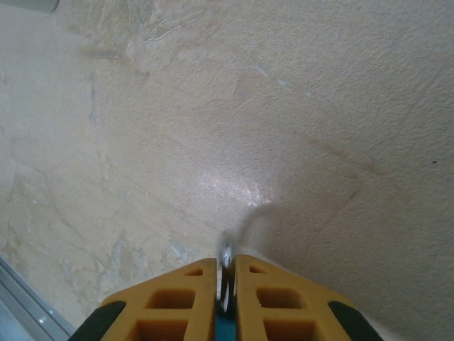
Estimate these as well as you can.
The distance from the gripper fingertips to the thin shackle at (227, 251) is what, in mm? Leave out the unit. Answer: 20
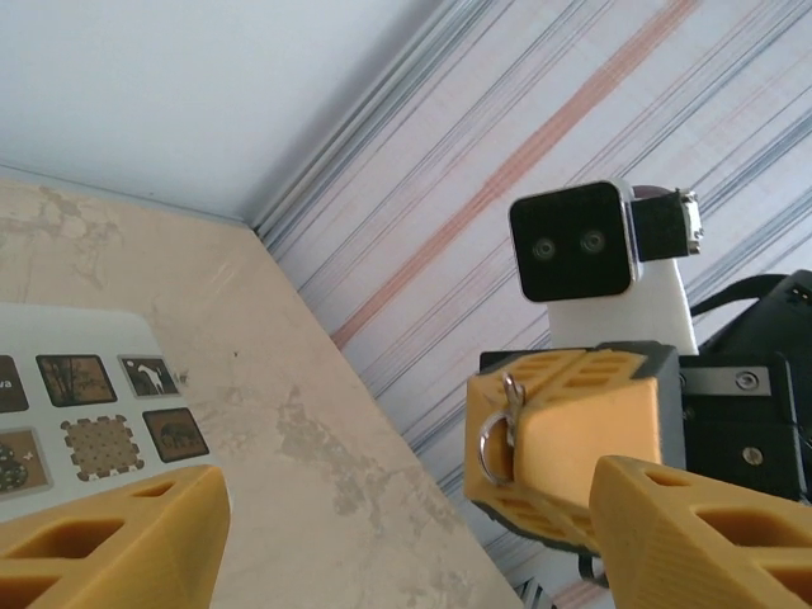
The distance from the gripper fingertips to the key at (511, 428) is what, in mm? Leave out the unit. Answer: 30
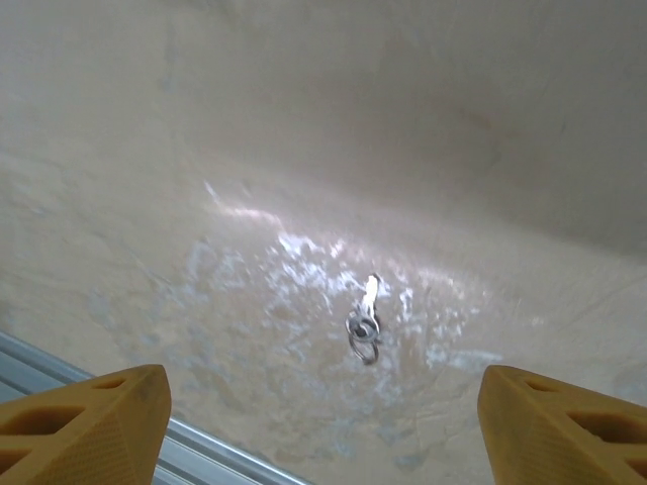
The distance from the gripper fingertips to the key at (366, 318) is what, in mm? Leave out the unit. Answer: 74
